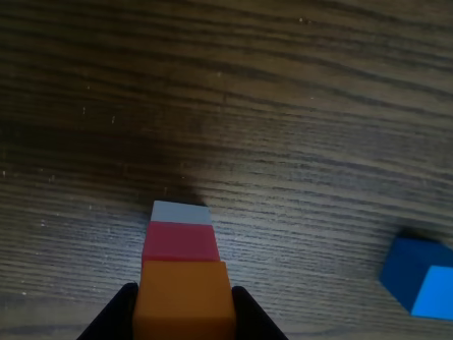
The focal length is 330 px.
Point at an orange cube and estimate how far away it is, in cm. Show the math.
Location: (183, 315)
Endpoints: (133, 313), (234, 313)
Apparent size = 234 − 133 = 101 px
Physical size ≈ 2.5 cm
Distance = focal length × physical size / apparent size = 330 × 2.5 / 101 = 8.2 cm
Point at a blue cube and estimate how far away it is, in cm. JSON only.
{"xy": [435, 281], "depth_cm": 14.1}
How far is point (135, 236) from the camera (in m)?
0.162
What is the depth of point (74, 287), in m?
0.170
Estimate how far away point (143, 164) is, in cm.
15.1
